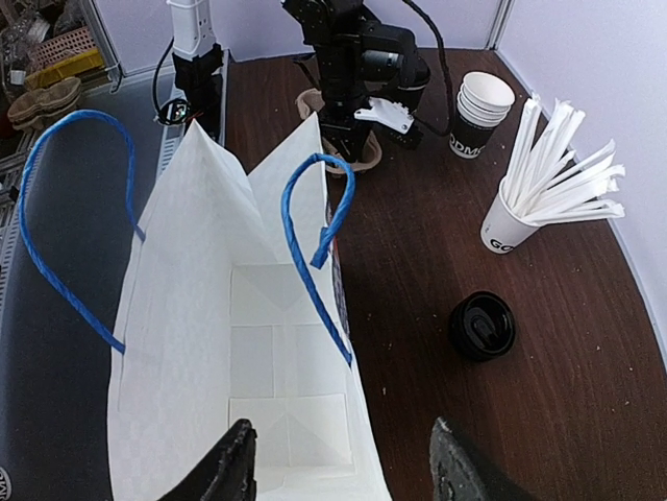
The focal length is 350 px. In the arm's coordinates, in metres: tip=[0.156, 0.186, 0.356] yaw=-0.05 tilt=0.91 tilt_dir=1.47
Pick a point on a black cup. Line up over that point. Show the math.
Black cup: pixel (483, 328)
Where the gripper would land: (329, 427)
Error right in the picture ≈ 0.201 m
Error up in the picture ≈ 0.115 m
Picture right, in the arm's axes = (cos(yaw), sin(yaw)) = (cos(-0.05), sin(-0.05)) = (0.999, -0.050)
Picture up, in the arm's axes = (-sin(yaw), cos(yaw)) = (0.050, 0.999)
Move = error right * picture right + error up * picture up = 0.201 * (0.999, -0.050) + 0.115 * (0.050, 0.999) = (0.207, 0.105) m
Target = tip + move = (0.156, 0.186) + (0.207, 0.105) = (0.363, 0.291) m
Length of the move = sqrt(0.207^2 + 0.105^2) = 0.232 m
Lined up to begin with (within 0.02 m)? 0.232 >= 0.02, so no
